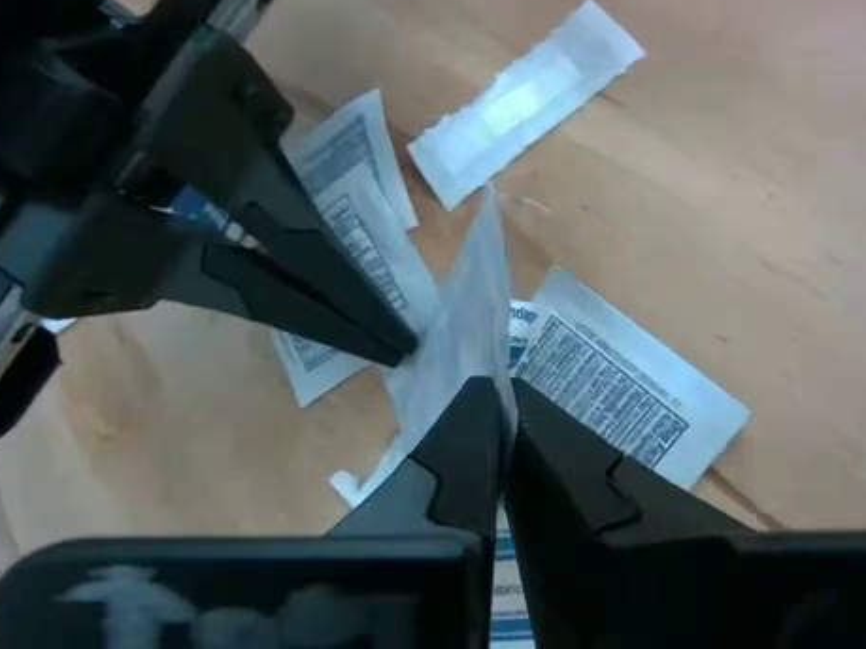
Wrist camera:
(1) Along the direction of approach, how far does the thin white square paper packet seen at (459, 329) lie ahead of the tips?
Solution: 37 millimeters ahead.
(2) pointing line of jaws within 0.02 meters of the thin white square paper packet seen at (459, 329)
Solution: yep
